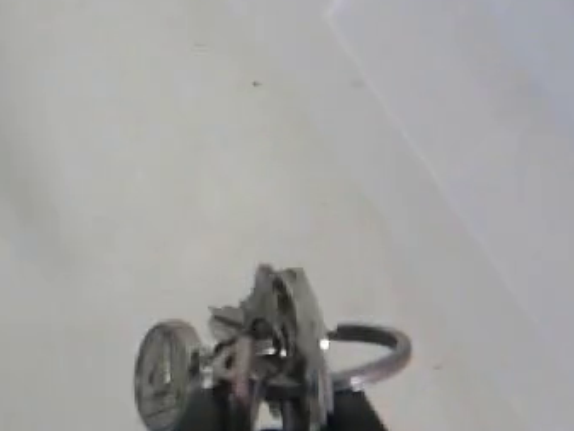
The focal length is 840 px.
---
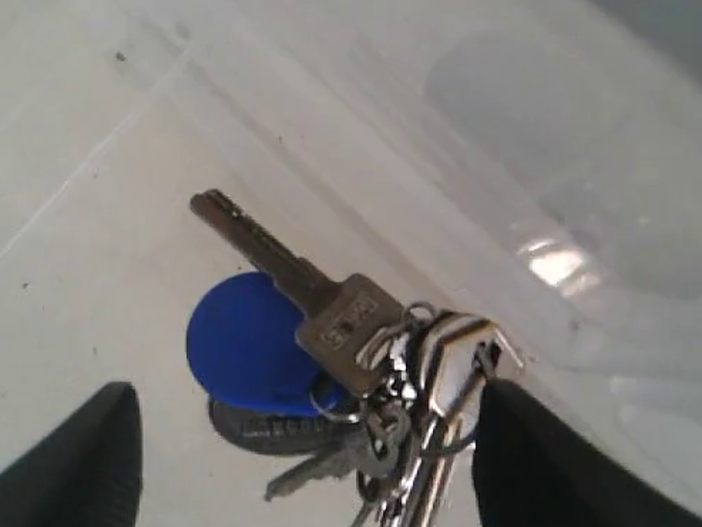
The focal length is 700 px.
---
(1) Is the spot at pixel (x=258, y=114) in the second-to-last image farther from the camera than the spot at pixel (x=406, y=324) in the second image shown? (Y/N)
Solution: Y
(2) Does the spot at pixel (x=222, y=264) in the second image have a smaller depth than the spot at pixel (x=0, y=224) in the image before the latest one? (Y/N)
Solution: N
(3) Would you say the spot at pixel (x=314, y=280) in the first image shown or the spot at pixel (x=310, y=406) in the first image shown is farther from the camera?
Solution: The spot at pixel (x=314, y=280) in the first image shown
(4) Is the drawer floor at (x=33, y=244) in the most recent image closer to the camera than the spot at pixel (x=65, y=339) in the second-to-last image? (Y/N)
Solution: N
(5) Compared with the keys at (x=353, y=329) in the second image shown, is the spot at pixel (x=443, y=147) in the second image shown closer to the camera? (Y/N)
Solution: N
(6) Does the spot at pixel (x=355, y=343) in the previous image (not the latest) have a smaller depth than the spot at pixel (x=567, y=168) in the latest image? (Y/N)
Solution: Y
